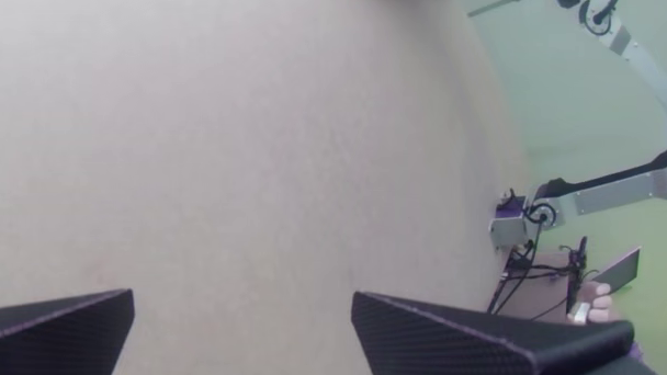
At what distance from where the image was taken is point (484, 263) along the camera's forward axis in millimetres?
585

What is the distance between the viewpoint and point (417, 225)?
45.3 cm

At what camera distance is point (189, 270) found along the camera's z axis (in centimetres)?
25.3

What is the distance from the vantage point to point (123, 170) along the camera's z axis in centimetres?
22.8

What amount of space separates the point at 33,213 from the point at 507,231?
0.65 metres

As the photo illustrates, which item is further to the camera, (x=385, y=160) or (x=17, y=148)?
(x=385, y=160)

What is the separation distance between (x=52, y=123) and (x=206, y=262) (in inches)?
5.93

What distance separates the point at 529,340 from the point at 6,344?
0.288ft

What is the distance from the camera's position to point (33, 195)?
0.18 metres

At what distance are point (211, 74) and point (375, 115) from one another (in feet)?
0.66

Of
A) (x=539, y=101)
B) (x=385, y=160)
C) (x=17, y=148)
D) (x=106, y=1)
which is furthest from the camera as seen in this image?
(x=539, y=101)

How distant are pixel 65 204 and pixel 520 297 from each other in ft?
3.60

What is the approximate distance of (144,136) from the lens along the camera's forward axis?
0.24m

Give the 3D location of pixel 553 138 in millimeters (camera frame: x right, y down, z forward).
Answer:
(1094, -240, 1618)

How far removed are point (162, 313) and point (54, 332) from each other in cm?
19.9

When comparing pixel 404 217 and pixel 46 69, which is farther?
pixel 404 217

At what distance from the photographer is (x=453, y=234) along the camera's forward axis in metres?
0.52

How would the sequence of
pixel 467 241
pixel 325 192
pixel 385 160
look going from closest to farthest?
pixel 325 192, pixel 385 160, pixel 467 241

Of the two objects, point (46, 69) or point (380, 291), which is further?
point (380, 291)

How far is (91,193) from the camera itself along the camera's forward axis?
0.21 metres

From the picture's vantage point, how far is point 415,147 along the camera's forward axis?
46.9 cm

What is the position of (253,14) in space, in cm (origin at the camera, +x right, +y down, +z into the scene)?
(-6.7, -16.3, 32.4)

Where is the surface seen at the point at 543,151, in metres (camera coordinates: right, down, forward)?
(1.063, -0.182, 1.677)
